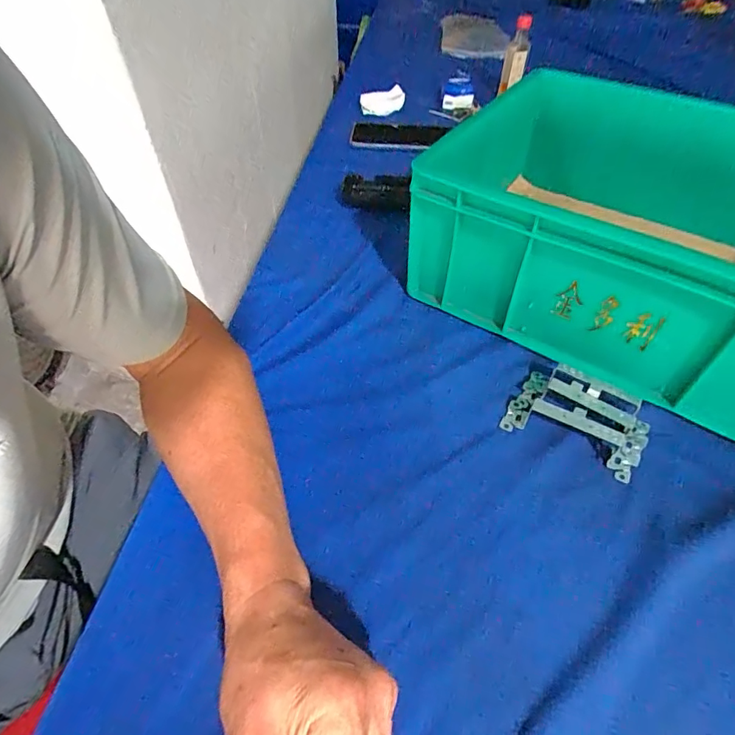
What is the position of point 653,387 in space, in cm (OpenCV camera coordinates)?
(25.1, 1.8, 41.3)

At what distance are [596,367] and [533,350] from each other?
58 millimetres

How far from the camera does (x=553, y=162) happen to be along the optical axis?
2.071ft

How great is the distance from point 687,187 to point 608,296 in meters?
0.380

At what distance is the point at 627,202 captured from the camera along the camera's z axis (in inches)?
26.81

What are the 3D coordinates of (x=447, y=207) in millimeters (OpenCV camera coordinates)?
(68, -136, 400)

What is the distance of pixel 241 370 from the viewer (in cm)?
36.5

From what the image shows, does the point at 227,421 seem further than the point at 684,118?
No

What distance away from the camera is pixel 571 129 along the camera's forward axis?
566 millimetres

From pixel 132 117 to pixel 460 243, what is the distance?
596 mm

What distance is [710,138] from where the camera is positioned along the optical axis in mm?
526

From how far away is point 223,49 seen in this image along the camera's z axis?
911mm

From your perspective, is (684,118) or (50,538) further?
(684,118)

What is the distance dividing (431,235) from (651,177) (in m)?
0.384

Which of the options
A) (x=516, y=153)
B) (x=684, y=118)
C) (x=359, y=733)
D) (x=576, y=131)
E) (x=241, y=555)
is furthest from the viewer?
(x=516, y=153)

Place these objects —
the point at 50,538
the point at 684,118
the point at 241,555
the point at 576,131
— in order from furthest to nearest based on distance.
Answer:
1. the point at 576,131
2. the point at 684,118
3. the point at 50,538
4. the point at 241,555

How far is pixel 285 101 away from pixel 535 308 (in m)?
0.838

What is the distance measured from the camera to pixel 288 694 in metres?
0.215

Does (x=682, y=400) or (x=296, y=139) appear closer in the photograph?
(x=682, y=400)

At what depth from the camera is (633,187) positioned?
2.147ft

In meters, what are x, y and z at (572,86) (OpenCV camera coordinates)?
(0.218, -0.299, 0.500)

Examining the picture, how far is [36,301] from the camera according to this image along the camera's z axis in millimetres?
244

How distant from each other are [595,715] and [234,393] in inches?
11.93
